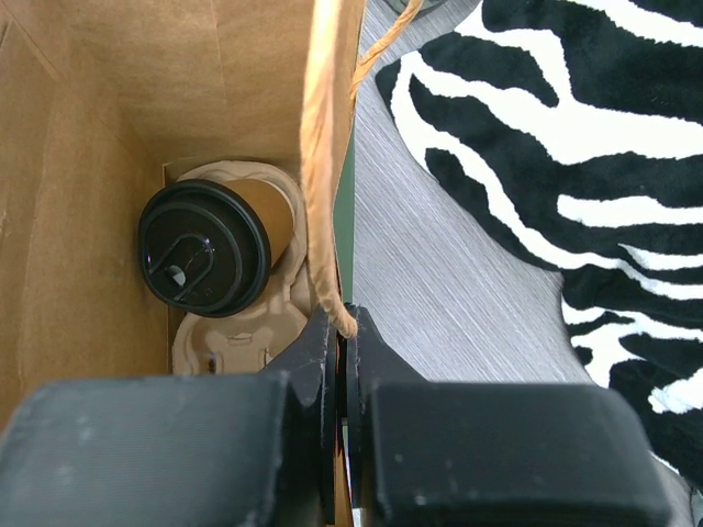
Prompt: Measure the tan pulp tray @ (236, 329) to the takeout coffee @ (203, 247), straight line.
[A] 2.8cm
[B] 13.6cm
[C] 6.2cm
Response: [C]

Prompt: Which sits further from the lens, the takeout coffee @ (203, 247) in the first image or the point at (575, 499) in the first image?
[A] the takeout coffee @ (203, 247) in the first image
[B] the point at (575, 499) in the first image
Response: [A]

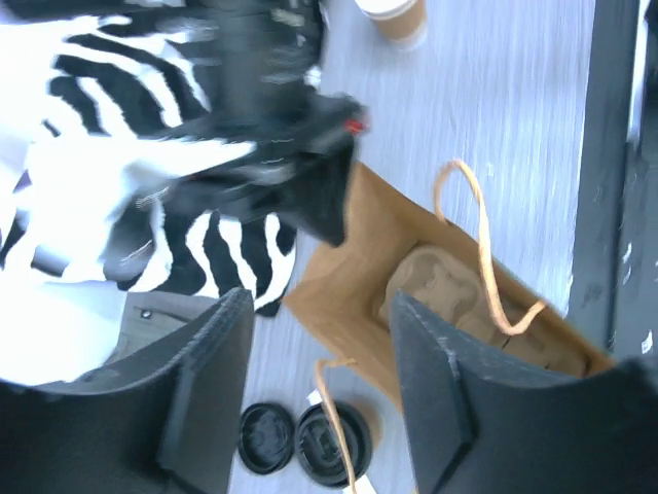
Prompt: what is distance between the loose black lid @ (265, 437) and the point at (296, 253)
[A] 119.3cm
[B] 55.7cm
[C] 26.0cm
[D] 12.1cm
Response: [C]

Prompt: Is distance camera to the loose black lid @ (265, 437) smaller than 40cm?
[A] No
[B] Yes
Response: [A]

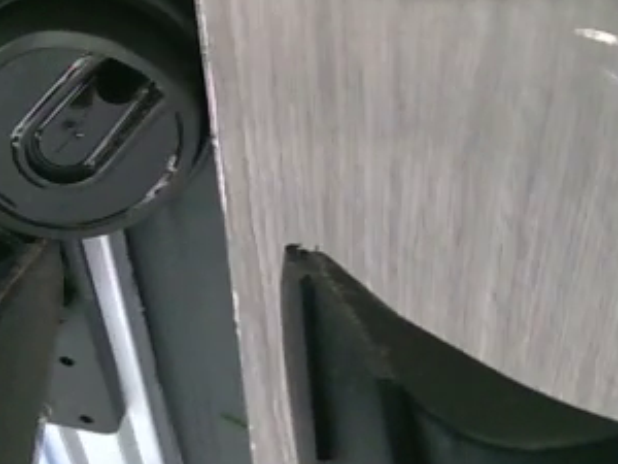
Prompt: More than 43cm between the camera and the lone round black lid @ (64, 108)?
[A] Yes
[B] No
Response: [B]

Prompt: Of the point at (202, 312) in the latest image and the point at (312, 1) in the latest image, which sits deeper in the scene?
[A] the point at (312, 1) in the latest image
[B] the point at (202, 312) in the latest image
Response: [B]

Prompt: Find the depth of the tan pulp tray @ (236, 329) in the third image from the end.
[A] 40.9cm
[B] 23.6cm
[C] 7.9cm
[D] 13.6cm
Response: [B]

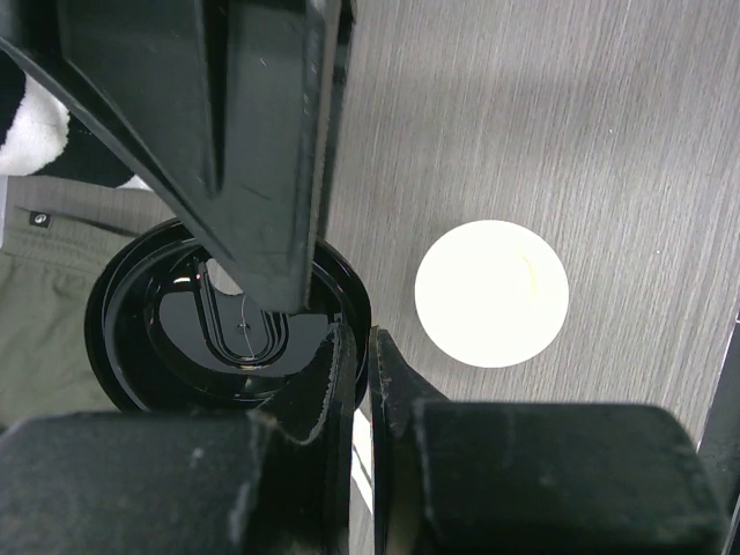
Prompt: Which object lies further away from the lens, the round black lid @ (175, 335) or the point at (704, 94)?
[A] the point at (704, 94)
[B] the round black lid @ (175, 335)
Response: [A]

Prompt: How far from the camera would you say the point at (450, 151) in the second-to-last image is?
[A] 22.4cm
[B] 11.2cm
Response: [A]

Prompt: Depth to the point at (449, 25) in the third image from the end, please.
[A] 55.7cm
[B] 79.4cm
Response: [A]

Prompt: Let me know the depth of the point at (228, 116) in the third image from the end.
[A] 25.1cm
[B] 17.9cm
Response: [B]

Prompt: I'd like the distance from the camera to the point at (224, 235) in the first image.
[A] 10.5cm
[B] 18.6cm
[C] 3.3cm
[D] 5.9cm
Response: [B]

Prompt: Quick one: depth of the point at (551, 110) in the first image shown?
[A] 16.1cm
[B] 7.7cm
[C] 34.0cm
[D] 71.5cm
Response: [C]

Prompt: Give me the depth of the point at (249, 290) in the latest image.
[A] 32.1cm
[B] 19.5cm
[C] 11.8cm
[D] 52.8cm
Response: [C]

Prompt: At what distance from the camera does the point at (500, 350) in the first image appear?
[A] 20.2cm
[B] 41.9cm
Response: [B]

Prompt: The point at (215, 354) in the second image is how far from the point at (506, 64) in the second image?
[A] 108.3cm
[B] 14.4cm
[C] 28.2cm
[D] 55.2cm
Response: [D]

